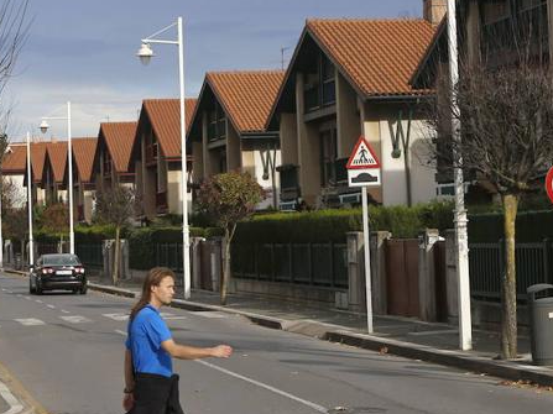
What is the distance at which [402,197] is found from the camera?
40053 mm

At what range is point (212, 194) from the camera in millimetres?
33683

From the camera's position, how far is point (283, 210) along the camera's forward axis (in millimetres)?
47220

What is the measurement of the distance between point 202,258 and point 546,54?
20180 millimetres

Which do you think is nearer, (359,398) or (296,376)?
(359,398)

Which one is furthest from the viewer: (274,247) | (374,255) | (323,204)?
(323,204)

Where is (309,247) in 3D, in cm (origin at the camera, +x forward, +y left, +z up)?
(3175, -90, -110)

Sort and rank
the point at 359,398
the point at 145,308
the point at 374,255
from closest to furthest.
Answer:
the point at 145,308 → the point at 359,398 → the point at 374,255

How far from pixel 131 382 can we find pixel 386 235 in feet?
60.4

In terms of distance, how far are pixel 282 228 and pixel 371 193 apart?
613 centimetres

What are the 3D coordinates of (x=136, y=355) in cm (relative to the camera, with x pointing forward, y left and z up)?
(815, 97, -103)

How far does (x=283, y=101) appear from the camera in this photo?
4728 centimetres

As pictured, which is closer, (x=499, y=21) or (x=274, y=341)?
(x=274, y=341)

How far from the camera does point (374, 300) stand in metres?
26.7

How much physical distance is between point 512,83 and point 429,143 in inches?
135

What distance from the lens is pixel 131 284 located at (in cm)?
5102

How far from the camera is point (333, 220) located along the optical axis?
30.0 meters

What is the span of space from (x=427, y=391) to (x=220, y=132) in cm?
4244

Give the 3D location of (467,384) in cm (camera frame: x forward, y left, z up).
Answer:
(1495, -243, -227)

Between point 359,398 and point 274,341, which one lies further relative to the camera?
point 274,341

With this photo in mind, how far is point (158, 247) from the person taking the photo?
52.0 m

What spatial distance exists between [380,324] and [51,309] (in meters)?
13.4

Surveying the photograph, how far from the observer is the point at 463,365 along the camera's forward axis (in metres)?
16.9
